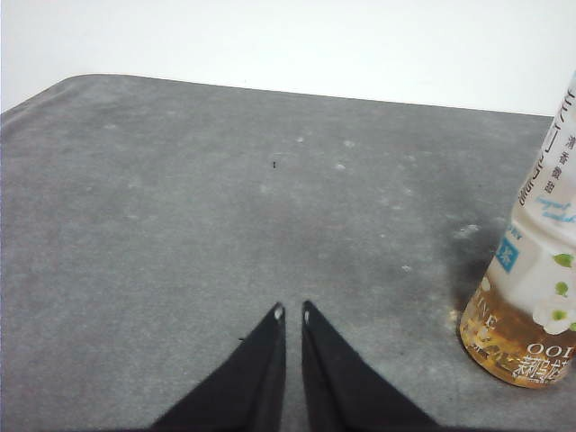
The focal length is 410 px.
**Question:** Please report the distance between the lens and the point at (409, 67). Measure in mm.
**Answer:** Approximately 643 mm.

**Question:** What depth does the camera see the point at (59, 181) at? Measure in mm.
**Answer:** The camera is 393 mm from the point at (59, 181).

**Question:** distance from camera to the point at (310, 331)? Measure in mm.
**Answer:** I'd say 101 mm.

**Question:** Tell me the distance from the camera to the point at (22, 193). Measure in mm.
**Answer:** Maybe 372 mm.

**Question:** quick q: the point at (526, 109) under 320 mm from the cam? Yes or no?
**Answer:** no

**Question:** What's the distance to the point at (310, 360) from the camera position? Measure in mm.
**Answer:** Approximately 101 mm.

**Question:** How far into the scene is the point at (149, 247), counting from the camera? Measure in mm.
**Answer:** Its depth is about 323 mm.

